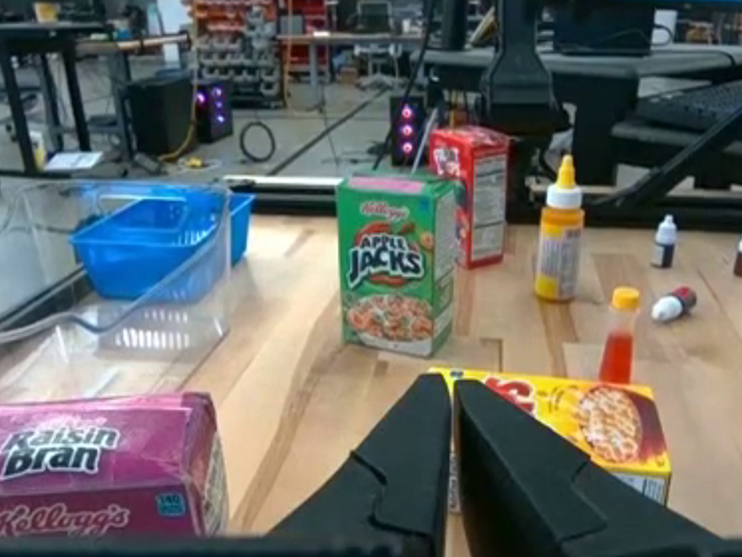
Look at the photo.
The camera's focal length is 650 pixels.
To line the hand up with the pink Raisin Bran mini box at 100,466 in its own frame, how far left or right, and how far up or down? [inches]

Go 3.6 in to the left and 2.0 in down.

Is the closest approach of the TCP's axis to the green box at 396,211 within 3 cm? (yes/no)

no

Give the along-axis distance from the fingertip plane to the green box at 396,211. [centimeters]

Approximately 34.8 cm.

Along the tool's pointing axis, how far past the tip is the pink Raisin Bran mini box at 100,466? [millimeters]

Roughly 53 mm.

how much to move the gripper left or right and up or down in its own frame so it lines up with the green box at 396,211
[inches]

Aligning the claw with the green box at 396,211 in the gripper frame takes 0.3 in to the left and 1.9 in down.

